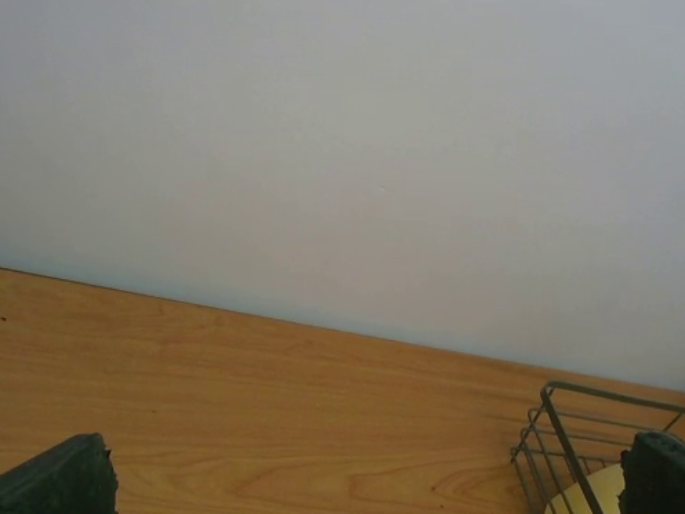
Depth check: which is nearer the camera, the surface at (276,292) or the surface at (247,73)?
the surface at (247,73)
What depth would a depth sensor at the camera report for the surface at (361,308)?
64.8cm
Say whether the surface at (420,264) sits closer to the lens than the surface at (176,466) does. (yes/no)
no
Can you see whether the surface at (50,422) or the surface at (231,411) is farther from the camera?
the surface at (231,411)
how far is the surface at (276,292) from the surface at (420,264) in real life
16.6cm
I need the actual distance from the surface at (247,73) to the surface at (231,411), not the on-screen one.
29.9cm
